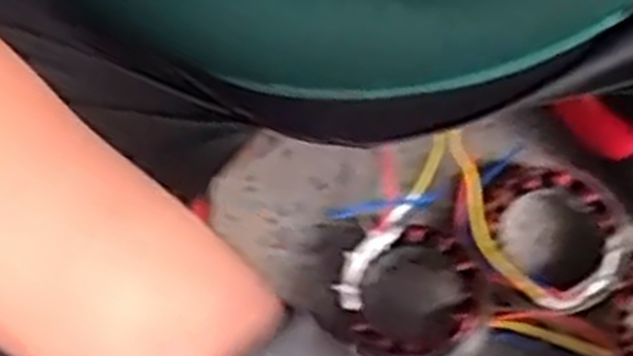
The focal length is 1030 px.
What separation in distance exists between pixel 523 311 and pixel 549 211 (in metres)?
0.096

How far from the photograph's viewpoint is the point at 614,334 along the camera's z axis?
2.702 ft

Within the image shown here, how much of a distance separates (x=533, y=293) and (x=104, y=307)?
1.774 feet

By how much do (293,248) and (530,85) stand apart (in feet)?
1.258

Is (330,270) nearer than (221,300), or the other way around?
(221,300)

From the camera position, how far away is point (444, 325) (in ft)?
2.573

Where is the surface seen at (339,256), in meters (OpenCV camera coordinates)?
(0.018, 0.064, 0.849)

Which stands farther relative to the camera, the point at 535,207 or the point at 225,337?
the point at 535,207

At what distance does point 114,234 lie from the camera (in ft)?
1.066

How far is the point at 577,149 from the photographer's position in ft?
2.760

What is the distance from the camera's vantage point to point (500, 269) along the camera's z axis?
81.3 cm

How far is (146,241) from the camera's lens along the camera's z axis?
327 mm

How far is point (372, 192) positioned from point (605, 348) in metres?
0.220

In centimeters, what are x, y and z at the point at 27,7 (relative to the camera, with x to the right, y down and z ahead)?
(-12.9, -7.6, 44.8)

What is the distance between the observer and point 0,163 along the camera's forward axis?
1.089 ft

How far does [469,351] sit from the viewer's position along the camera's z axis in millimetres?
792

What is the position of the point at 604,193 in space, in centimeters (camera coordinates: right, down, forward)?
(22.9, 1.2, 83.9)

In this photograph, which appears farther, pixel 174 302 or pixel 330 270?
pixel 330 270

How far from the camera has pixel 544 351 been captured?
83.5cm

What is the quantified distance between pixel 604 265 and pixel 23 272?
0.602 metres

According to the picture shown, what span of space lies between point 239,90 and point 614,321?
0.471 m
